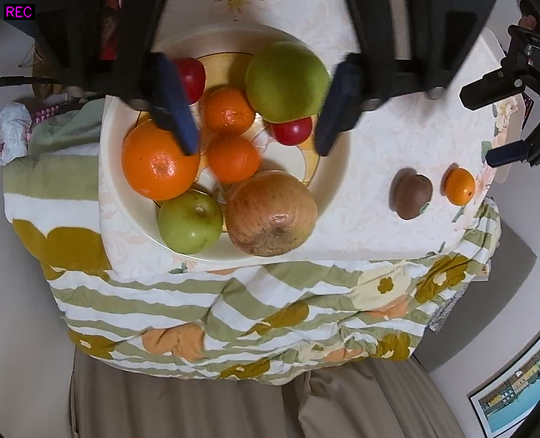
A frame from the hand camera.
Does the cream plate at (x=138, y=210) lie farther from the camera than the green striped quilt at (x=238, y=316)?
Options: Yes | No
No
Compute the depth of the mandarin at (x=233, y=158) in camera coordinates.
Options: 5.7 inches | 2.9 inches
5.7 inches
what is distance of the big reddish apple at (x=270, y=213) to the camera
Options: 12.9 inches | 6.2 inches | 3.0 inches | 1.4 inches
6.2 inches
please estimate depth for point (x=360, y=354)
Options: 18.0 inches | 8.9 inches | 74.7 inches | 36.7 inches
36.7 inches
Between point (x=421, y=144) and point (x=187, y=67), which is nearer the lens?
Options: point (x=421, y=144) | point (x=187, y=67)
point (x=187, y=67)
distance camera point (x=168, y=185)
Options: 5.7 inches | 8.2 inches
5.7 inches
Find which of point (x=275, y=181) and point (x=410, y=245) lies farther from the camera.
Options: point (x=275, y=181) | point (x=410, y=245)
point (x=410, y=245)
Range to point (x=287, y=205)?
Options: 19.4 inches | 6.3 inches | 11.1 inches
6.3 inches
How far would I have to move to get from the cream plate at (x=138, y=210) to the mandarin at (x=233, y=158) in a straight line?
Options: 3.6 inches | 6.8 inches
3.6 inches
